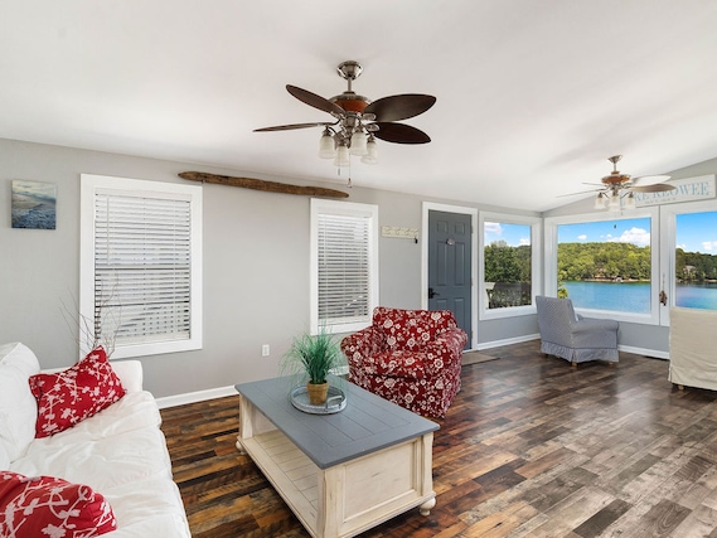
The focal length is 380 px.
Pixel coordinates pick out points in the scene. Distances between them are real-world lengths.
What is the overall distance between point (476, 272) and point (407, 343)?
2473 millimetres

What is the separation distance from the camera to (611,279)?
19.6 ft

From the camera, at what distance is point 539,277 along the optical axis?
671 centimetres

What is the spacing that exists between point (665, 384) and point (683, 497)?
251cm

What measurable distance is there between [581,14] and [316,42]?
4.94 ft

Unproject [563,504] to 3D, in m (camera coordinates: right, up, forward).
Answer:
(1.13, -1.30, 2.06)

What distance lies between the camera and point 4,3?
174 centimetres

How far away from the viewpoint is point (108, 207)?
3.33 meters

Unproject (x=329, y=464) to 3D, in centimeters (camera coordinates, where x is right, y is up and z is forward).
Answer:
(-13, -86, 166)

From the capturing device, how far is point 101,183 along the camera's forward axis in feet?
10.7

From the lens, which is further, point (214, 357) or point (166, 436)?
point (214, 357)

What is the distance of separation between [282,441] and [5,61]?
2747 millimetres

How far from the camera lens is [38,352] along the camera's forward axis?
311cm

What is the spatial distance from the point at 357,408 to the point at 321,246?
2.46 metres

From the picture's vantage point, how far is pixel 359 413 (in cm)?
221

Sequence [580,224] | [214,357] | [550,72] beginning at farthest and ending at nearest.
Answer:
[580,224], [214,357], [550,72]

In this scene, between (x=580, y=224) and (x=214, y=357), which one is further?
(x=580, y=224)

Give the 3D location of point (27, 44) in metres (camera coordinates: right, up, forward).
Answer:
(-1.72, 1.16, 2.00)

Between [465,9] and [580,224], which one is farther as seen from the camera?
[580,224]

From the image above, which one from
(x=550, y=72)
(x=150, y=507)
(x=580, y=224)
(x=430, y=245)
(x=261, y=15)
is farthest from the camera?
(x=580, y=224)

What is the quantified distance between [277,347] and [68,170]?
8.01ft

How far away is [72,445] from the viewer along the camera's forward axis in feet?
6.14

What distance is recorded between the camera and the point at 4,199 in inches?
117
